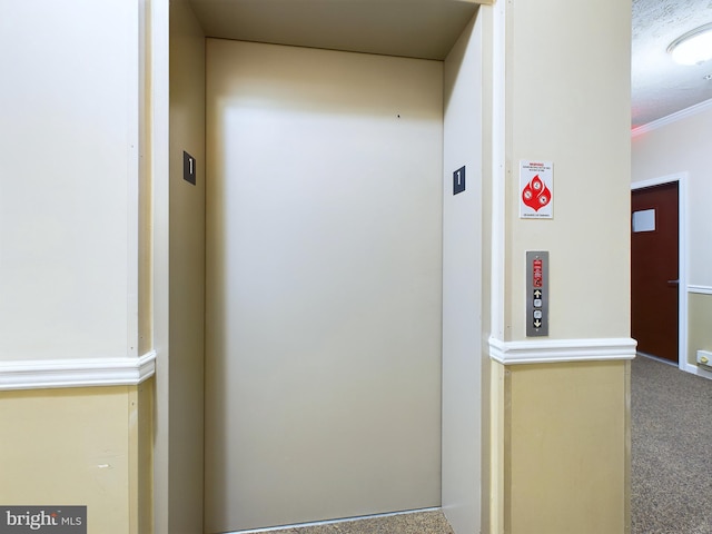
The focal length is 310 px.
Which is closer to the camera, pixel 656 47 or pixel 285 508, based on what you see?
pixel 285 508

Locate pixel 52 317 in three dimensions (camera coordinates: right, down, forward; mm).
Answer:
(-948, 158, 982)

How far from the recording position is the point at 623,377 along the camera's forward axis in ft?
4.06

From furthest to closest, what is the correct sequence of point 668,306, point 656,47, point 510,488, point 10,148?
point 668,306, point 656,47, point 510,488, point 10,148

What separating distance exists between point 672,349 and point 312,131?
14.7 ft

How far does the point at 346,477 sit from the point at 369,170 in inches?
58.5

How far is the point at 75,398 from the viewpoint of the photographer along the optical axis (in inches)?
38.9

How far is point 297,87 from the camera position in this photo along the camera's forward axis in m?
1.46

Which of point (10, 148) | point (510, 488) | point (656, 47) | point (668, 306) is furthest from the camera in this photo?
point (668, 306)

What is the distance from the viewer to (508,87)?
116 cm

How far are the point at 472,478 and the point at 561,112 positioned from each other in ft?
4.83

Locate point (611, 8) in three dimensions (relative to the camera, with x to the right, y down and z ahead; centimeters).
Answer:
(98, -99, 120)

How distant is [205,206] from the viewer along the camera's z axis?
1.41 metres

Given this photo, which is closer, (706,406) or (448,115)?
(448,115)

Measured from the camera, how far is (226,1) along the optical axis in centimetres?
119

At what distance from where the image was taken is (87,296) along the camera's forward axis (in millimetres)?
989

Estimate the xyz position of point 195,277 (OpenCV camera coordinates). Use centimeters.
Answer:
(-67, 4, 131)

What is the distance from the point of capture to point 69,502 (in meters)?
0.99

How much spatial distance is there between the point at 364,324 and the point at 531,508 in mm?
952

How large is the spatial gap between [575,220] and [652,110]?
3.30 metres

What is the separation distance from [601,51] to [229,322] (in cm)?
187

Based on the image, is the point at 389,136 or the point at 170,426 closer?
the point at 170,426

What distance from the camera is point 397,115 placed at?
1.52m
